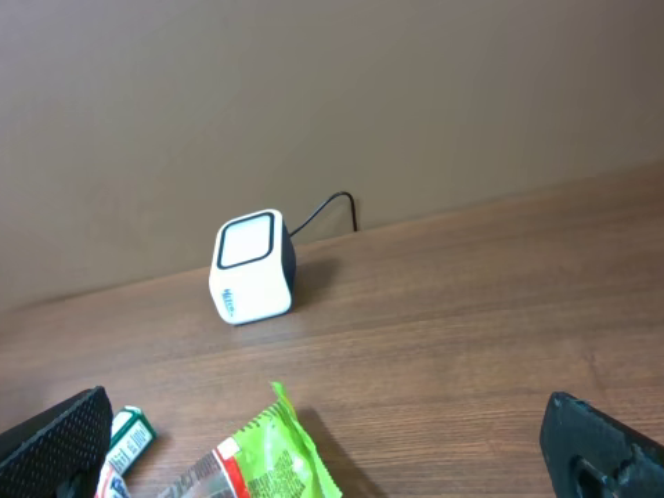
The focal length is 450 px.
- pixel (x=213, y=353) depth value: 0.479 meters
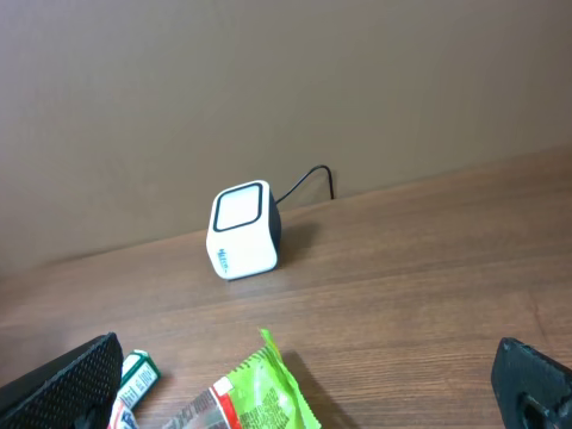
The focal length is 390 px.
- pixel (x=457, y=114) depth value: 0.531 meters
